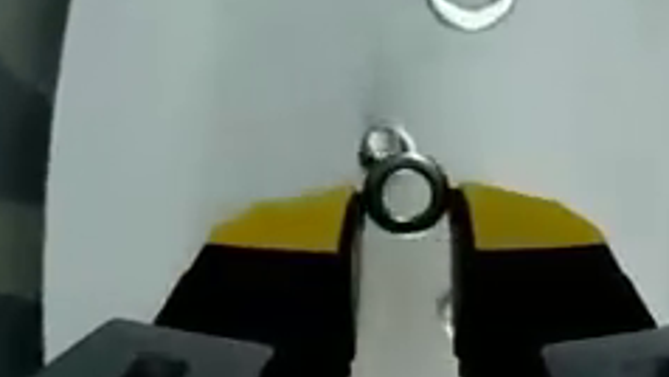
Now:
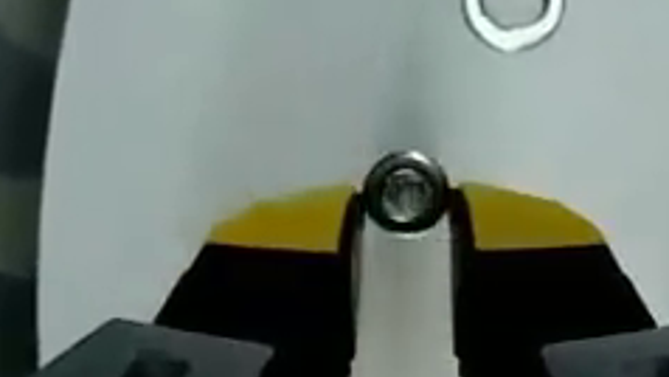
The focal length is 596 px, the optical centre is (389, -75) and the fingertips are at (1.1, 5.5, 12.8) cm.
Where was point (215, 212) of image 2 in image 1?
[214, 214]
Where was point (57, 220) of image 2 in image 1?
[58, 232]
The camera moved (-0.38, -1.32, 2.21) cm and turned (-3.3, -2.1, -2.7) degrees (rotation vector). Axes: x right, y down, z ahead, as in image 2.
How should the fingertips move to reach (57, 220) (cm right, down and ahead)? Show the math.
Same point in image 1: (58, 232)
Lens distortion: too large to triangulate
Depth: about 17.6 cm
Right of the camera: about -12.3 cm
Down from the camera: about 11.0 cm
Offset = (right, down, depth) - fingertips = (-12.3, 11.0, 17.6) - (1.1, 5.5, 12.8) = (-13.4, 5.5, 4.8) cm
Between the fingers? no
